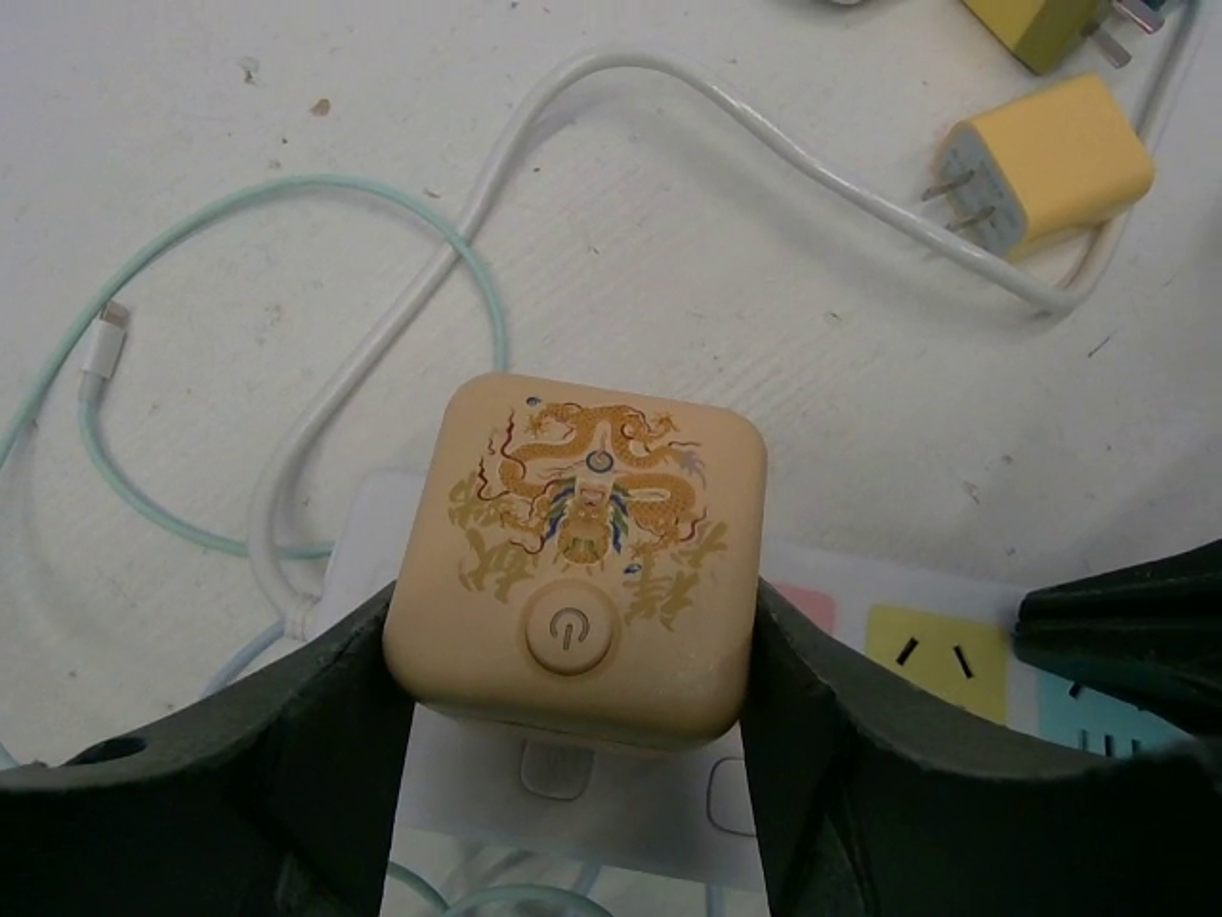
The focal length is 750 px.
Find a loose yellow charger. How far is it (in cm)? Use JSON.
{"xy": [1049, 163], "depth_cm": 20.7}
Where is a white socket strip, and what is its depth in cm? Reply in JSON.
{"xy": [478, 784], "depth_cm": 16.0}
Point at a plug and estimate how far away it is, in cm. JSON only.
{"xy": [583, 554], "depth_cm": 11.1}
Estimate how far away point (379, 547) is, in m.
0.181
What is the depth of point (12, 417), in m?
0.208
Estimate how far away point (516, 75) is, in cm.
23.5
